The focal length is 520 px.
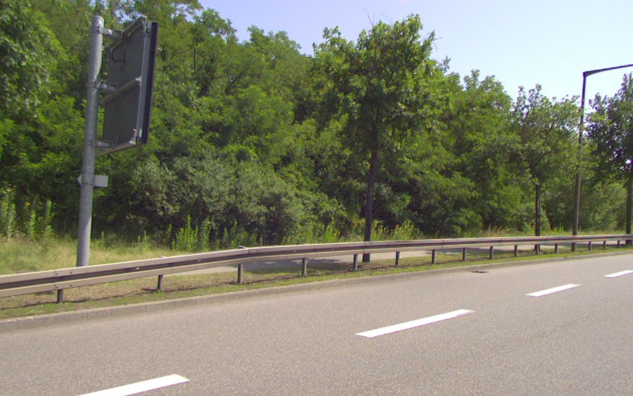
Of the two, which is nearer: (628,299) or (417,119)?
(628,299)

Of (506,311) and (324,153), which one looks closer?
(506,311)

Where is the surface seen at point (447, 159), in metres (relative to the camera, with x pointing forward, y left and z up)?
(26.63, -6.44, 1.84)

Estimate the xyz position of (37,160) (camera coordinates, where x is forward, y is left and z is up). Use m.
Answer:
(16.28, 9.21, 1.21)

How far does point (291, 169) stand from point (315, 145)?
1764mm

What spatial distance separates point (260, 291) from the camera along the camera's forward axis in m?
10.0

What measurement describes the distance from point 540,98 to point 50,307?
21723 mm

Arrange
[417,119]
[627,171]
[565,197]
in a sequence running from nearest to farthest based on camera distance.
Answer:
[417,119] < [627,171] < [565,197]

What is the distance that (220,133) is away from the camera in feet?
67.8

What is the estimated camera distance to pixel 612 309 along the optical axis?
9616 mm

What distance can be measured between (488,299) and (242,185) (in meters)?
9.91

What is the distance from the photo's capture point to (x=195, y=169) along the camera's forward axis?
60.2 ft

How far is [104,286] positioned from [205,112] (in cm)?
1037

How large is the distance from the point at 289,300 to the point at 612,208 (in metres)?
42.5

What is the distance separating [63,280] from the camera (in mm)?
7737

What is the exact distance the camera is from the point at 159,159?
1726 centimetres

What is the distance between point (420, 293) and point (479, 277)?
3747 mm

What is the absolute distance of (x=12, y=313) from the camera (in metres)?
6.80

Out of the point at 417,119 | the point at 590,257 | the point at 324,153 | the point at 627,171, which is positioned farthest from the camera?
the point at 627,171

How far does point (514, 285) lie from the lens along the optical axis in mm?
12603

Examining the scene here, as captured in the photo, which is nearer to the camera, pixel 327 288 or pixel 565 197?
pixel 327 288

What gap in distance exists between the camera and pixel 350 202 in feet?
82.4

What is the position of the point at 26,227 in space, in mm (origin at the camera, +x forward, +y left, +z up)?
(15513, 9180, -881)
